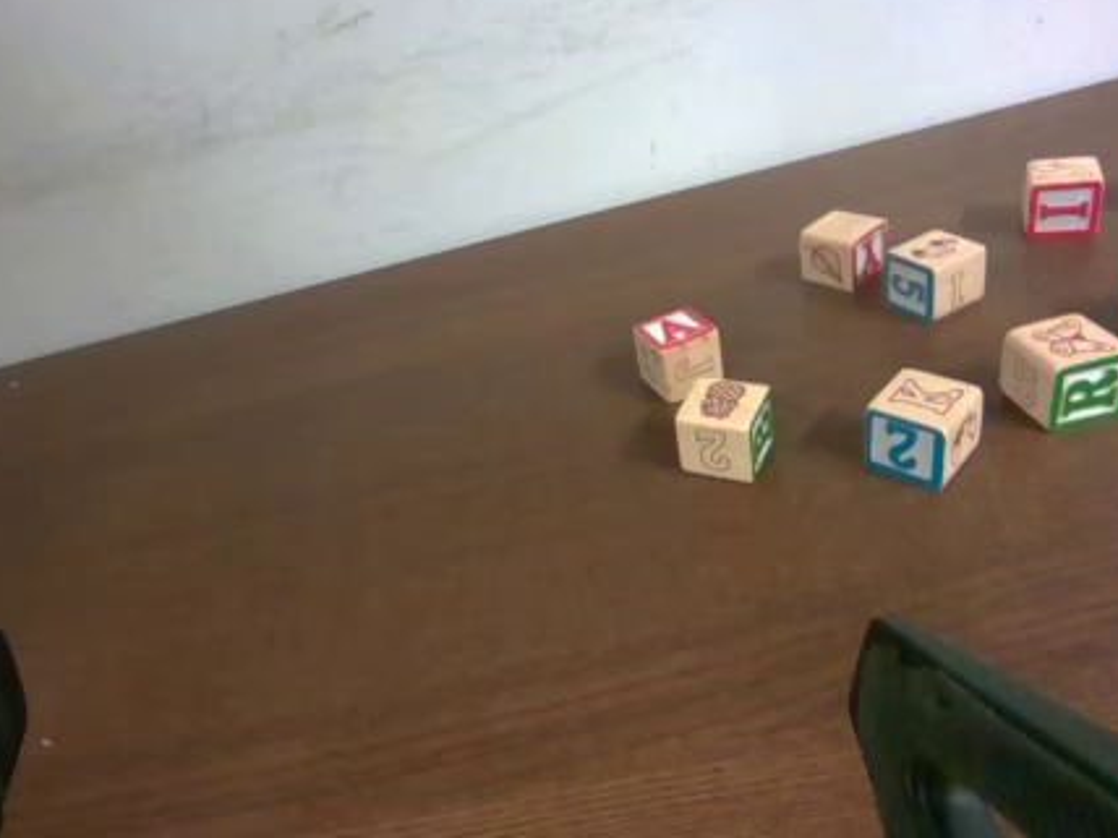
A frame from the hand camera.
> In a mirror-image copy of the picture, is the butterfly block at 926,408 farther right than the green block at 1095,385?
yes
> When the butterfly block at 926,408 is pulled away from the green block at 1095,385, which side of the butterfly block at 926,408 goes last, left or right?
right
